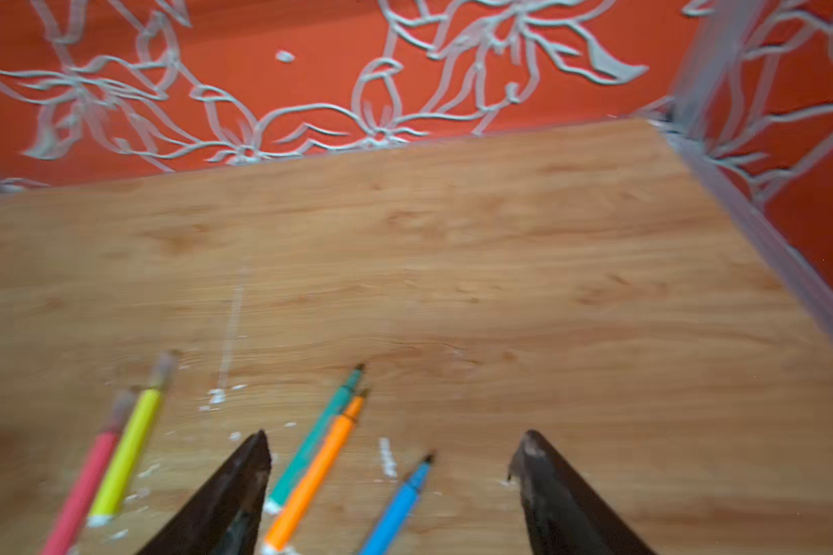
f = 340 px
(1) Does moving the orange pen at pixel (x=288, y=520) a short way to the right in the image take it farther from the pink pen at pixel (x=70, y=522)?
Solution: Yes.
(2) When the orange pen at pixel (x=288, y=520) and the yellow pen at pixel (x=111, y=492) are slid together sideways, which edge of the orange pen at pixel (x=288, y=520) makes contact, left or right?
Solution: Left.
(3) Which would be the incorrect pick if the instruction was 'take the one on the right in this view', the green pen at pixel (x=291, y=477) or the pink pen at pixel (x=70, y=522)?
Solution: The pink pen.
(4) A tight bounding box around the yellow pen at pixel (x=111, y=492) must grow to also include the green pen at pixel (x=291, y=477). Which side edge has to be pushed outward, the right or left one?
Solution: Right.
